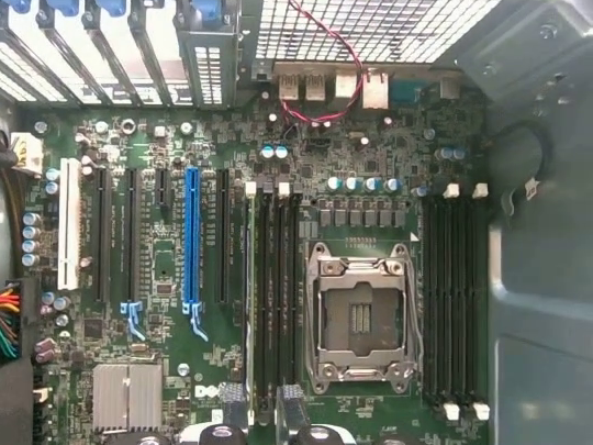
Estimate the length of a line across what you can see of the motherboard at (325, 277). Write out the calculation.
Physical span: about 30.2 cm
Opposite edges: (42, 280), (480, 276)
Apparent span = sqrt((480 - 42)^2 + (280 - 276)^2) = 438 px
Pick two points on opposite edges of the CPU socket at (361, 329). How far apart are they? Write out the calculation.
Physical span: about 8.3 cm
Opposite edges: (361, 257), (361, 380)
Apparent span = 380 - 257 = 123 px
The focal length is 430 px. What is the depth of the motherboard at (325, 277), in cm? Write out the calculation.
Distance = focal length * physical span / apparent span = 430 * 30.2 / 438 = 29.6 cm
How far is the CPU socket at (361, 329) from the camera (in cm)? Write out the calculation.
Distance = focal length * physical span / apparent span = 430 * 8.3 / 123 = 29.0 cm
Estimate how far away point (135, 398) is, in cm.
28.4
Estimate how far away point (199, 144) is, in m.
0.30
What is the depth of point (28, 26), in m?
0.19
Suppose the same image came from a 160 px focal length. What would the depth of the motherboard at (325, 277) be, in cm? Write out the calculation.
Distance = focal length * physical span / apparent span = 160 * 30.2 / 438 = 11.0 cm
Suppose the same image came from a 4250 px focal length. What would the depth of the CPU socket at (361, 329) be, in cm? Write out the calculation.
Distance = focal length * physical span / apparent span = 4250 * 8.3 / 123 = 286.8 cm
